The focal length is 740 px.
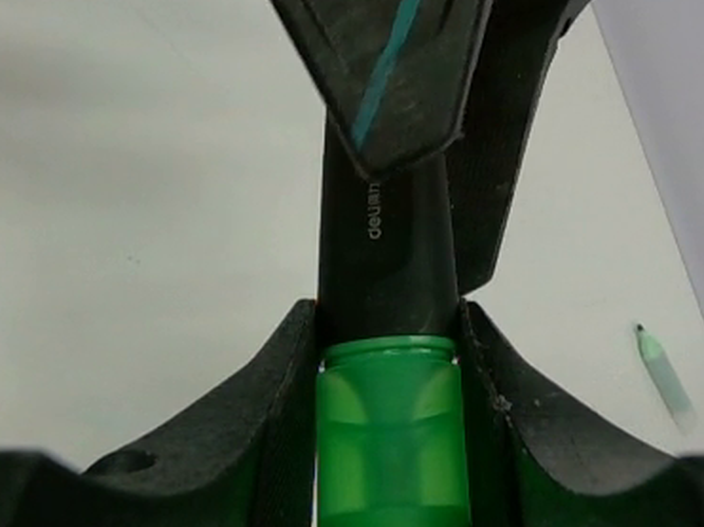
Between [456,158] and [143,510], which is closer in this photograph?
[143,510]

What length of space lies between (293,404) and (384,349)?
0.101 feet

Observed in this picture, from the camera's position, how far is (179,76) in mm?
470

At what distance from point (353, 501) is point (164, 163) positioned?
353 millimetres

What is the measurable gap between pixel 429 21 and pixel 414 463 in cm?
7.0

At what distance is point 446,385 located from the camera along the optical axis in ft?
0.427

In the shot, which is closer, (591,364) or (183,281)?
(183,281)

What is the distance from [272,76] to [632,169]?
423 mm

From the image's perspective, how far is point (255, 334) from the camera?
0.443m

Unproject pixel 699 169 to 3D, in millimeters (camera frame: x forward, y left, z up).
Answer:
(763, -369, 99)

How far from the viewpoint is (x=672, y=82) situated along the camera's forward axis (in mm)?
779

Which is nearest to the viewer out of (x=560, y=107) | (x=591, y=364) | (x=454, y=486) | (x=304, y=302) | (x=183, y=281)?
(x=454, y=486)

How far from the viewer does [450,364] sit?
5.21 inches

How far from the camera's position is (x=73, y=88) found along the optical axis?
0.426 meters

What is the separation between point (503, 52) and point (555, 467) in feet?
0.449

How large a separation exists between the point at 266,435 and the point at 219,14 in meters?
0.465

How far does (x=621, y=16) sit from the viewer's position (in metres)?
0.824

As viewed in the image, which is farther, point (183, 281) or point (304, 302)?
point (183, 281)

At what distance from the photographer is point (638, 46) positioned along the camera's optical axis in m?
0.809

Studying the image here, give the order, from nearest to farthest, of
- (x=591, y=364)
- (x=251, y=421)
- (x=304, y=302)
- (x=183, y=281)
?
(x=251, y=421) < (x=304, y=302) < (x=183, y=281) < (x=591, y=364)

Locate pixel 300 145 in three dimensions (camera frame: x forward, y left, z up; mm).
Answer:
(508, 34, 81)

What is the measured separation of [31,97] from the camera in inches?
16.15

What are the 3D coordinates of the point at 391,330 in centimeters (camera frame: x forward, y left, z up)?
(13.2, -0.7, -1.2)
